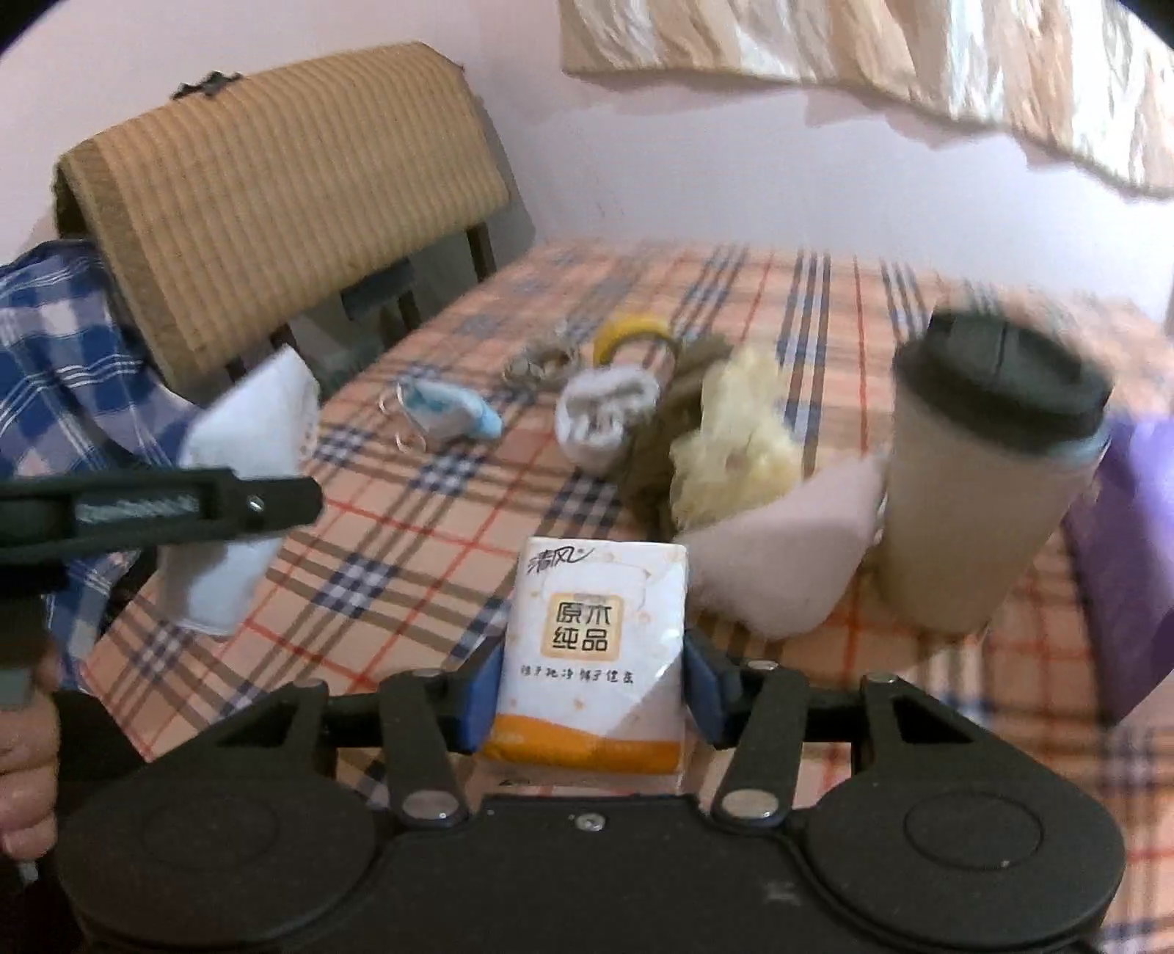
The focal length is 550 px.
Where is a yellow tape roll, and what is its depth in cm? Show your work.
Position in the image: (617, 329)
Opposite edges: (593, 342), (672, 334)
Size in pixels = sqrt((672 - 593)**2 + (342 - 334)**2) = 79 px
True size ~ 5.1 cm
Depth = focal length * true size / size in pixels = 550 * 5.1 / 79 = 35.5 cm
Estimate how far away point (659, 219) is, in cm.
104.3
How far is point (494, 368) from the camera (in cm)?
43.5
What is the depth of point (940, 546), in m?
0.172
